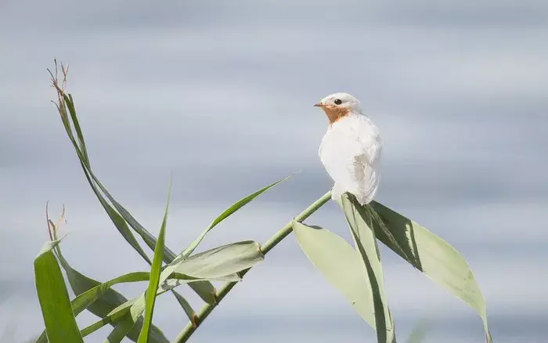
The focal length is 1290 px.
Can I get the width of the curved leaf blade at <338, 266>? Give it in centimeters. Tell me briefly.
Answer: 3.4 cm or so.
